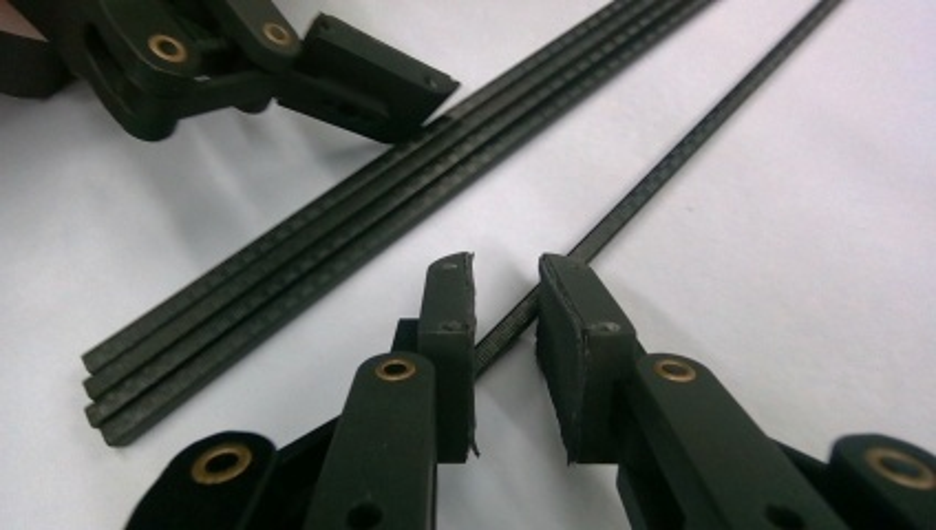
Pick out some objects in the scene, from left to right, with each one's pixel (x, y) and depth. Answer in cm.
1. black carbon fiber rod: [312, 244], 12.3 cm
2. black carbon fiber rod: [495, 345], 11.1 cm
3. black carbon fiber rod: [497, 140], 13.0 cm

